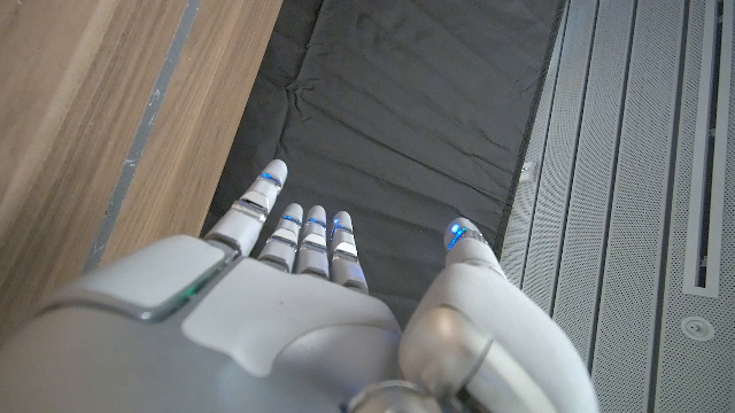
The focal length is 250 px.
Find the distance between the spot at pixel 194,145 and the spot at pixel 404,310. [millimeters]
637 mm.
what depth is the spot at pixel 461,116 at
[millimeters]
809 mm.
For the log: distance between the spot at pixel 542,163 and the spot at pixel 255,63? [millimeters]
1820 mm.
